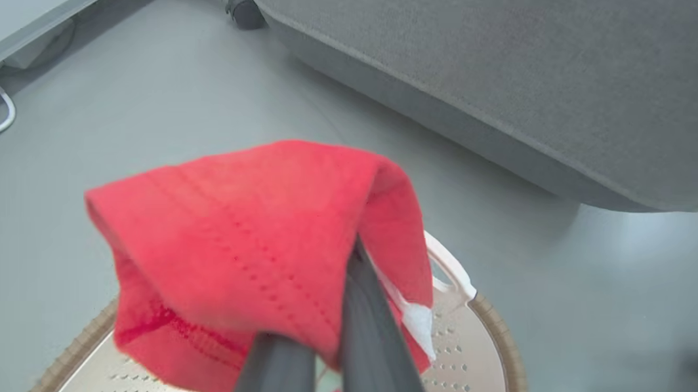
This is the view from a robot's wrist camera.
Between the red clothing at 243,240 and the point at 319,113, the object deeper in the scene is the point at 319,113.
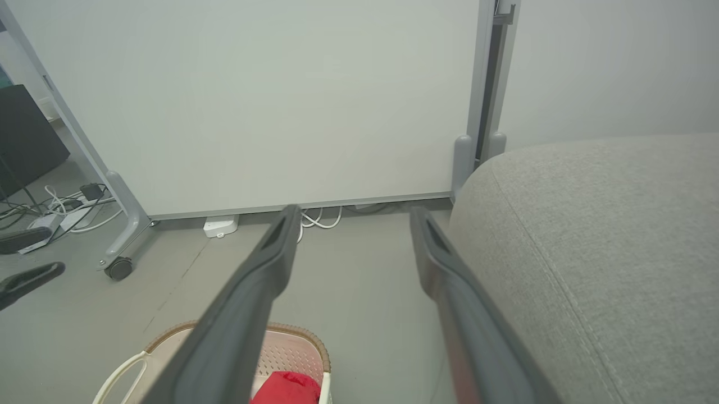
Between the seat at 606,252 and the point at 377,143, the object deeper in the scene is the point at 377,143.
